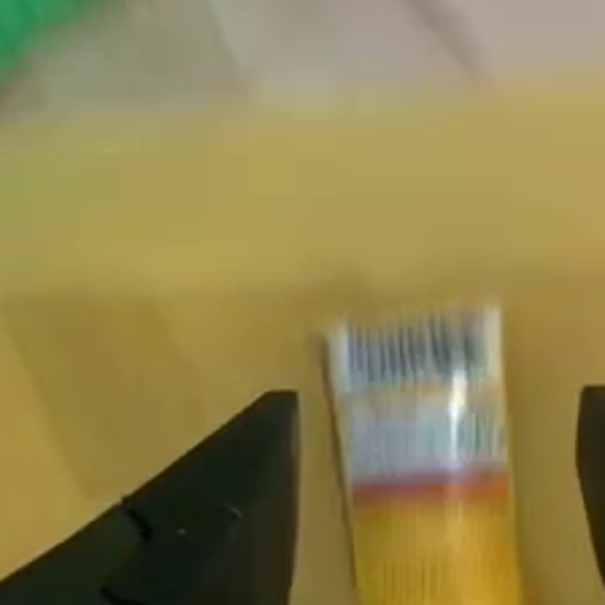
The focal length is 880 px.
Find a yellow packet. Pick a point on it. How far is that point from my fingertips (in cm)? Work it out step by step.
Where the fingertips would meet: pixel (457, 441), depth: about 10.9 cm
Yellow packet: pixel (428, 525), depth: about 13.4 cm
Ahead = object depth - fingertip depth = 13.4 - 10.9 = 2.5 cm
Right of the fingertips: about -0.2 cm
Down from the fingertips: about 1.7 cm
Total distance = sqrt(ahead^2 + right^2 + down^2) = sqrt(2.5^2 + (-0.2)^2 + 1.7^2) = 3.0 cm
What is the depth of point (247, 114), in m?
0.200
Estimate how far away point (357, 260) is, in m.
0.184
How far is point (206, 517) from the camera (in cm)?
7.1
